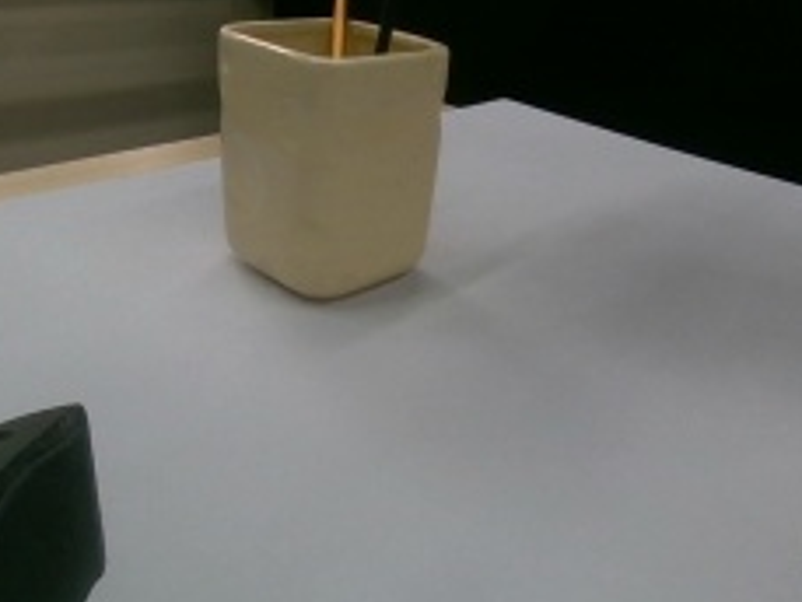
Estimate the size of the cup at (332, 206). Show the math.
Actual size ≈ 10.2 cm
Edge pixels: (332, 61), (332, 295)
Apparent size = 295 - 61 = 234 px
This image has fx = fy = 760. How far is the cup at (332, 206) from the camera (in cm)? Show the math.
Distance from the camera = focal length × actual size / apparent size = 760 × 10.2 / 234 = 33.1 cm
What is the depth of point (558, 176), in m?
0.546
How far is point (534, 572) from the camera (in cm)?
22.9
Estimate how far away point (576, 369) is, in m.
0.329
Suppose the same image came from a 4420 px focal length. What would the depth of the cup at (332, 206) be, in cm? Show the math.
Distance from the camera = focal length × actual size / apparent size = 4420 × 10.2 / 234 = 192.7 cm
